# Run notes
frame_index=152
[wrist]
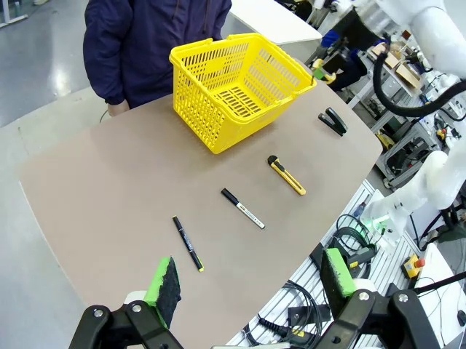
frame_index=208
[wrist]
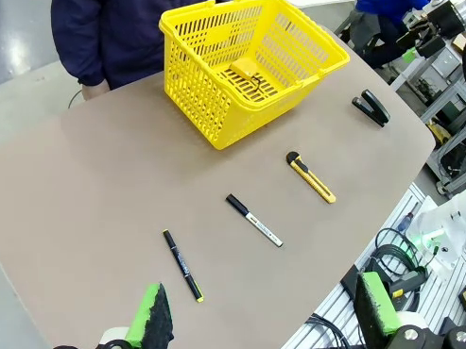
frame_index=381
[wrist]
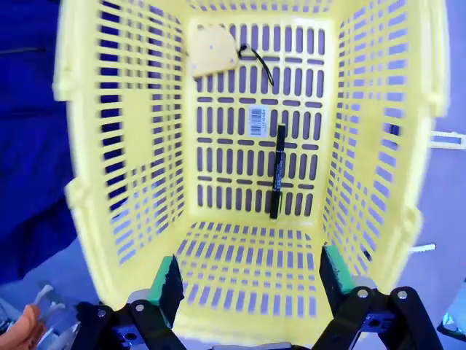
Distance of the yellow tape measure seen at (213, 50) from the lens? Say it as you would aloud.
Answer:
two hundred eighty-seven millimetres
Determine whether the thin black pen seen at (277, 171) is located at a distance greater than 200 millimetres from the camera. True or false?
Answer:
true
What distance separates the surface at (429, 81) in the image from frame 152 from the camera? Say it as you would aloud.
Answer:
two thousand seventy-five millimetres
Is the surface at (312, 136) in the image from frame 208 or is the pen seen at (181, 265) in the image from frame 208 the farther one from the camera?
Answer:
the surface at (312, 136) in the image from frame 208
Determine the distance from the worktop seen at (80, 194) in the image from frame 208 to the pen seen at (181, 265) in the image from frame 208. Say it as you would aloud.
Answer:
two hundred twelve millimetres
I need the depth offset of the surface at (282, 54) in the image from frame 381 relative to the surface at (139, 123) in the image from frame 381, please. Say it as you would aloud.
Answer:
fifty millimetres
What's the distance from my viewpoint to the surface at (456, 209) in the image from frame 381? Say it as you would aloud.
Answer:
three hundred twenty-four millimetres
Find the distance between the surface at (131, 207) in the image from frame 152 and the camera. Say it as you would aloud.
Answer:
five hundred forty-two millimetres
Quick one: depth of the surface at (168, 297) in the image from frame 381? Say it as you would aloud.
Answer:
one hundred sixteen millimetres
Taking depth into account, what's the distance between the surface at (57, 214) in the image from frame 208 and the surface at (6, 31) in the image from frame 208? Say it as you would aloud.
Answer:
one thousand nine hundred seventy-four millimetres
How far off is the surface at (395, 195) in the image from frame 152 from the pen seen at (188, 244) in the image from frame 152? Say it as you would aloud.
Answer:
seven hundred eighty-two millimetres
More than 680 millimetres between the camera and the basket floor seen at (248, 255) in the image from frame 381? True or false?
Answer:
false
